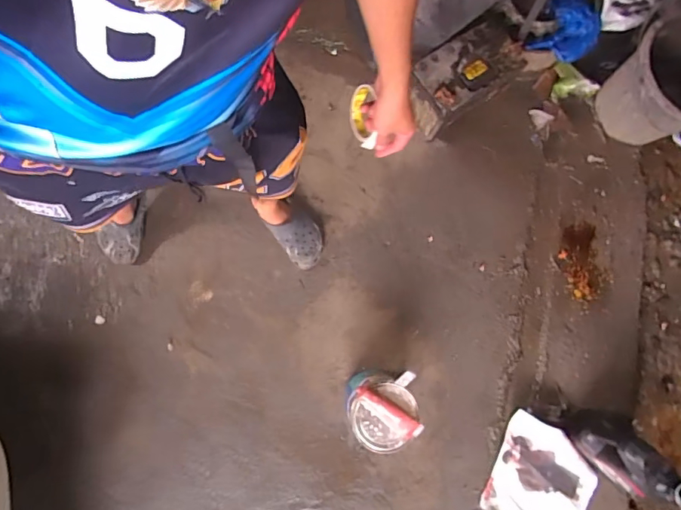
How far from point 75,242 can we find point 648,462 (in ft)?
4.929

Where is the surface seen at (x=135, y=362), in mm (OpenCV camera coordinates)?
(-536, 283, 1264)

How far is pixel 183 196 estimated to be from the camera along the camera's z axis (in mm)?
1351

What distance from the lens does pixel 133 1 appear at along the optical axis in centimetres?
27.8

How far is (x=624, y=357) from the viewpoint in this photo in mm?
1303

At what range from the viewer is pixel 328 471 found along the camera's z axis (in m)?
1.263

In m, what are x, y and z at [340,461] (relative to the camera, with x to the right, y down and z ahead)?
(0.002, 0.553, 1.265)

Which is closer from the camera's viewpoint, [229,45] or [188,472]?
[229,45]

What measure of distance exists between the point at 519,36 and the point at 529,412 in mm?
1026

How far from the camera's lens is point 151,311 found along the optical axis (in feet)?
4.250

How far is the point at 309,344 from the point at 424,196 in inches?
21.46

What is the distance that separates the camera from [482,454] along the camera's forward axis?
4.094 feet

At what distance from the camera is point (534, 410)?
4.168ft

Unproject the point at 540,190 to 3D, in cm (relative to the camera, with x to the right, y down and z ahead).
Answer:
(59.5, -19.3, 137.7)

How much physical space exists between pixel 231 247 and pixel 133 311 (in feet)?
1.011

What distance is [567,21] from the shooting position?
1.270 m

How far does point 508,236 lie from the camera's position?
1.368m

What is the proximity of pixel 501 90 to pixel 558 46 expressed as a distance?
18.8cm

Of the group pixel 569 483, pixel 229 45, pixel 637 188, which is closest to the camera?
pixel 229 45

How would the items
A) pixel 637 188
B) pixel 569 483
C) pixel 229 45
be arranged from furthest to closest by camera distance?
pixel 637 188, pixel 569 483, pixel 229 45

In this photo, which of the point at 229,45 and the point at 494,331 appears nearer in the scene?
the point at 229,45

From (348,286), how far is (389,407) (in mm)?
384

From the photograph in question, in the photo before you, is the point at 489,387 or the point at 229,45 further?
the point at 489,387
